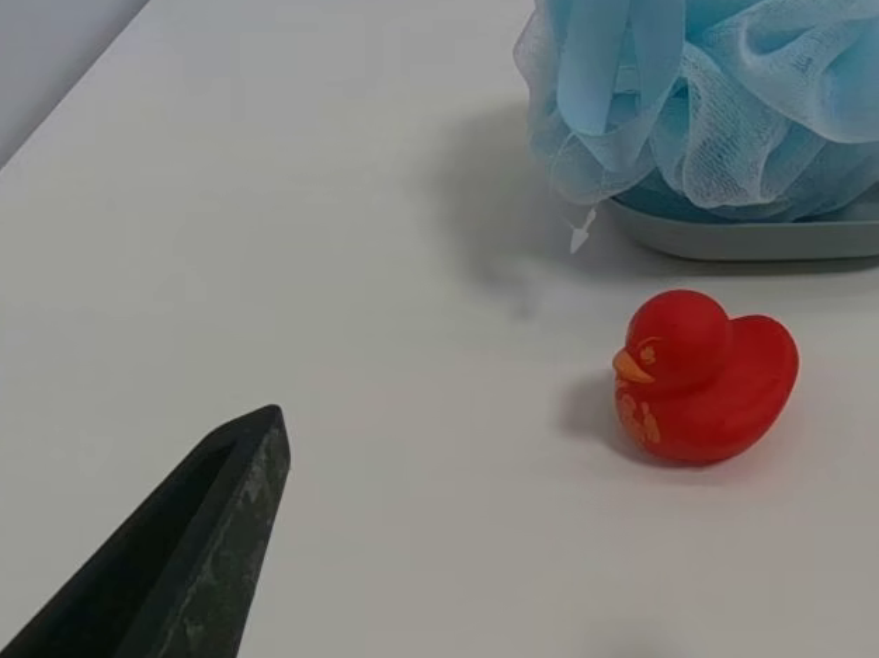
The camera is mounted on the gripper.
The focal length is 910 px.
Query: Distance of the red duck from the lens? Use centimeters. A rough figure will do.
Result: 23
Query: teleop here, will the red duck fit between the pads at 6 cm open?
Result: yes
